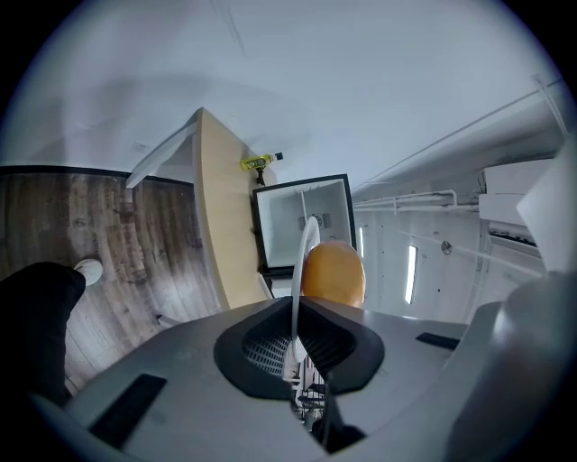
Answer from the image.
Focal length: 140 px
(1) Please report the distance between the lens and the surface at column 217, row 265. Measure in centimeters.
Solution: 34.8 cm.
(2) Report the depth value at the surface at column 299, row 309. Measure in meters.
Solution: 0.096 m.
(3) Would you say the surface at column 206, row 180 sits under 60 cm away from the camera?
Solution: Yes.
